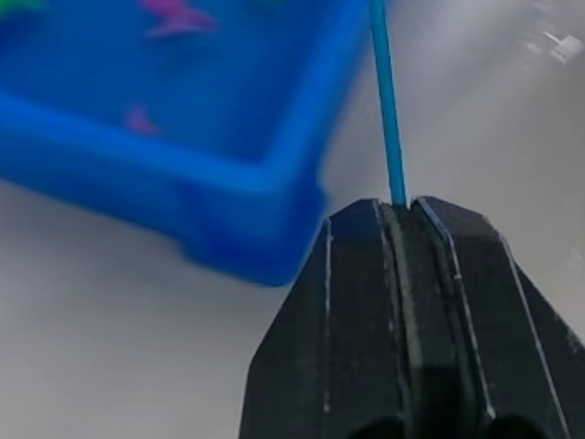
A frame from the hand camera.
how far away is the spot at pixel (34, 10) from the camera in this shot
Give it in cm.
29.6 centimeters.
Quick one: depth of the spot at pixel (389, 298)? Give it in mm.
65 millimeters.
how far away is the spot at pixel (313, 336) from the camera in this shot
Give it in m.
0.062 meters.
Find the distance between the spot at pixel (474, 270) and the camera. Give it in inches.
2.6 inches.
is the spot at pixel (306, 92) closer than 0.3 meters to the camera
Yes.
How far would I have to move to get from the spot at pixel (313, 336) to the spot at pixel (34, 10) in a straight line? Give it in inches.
10.9 inches.
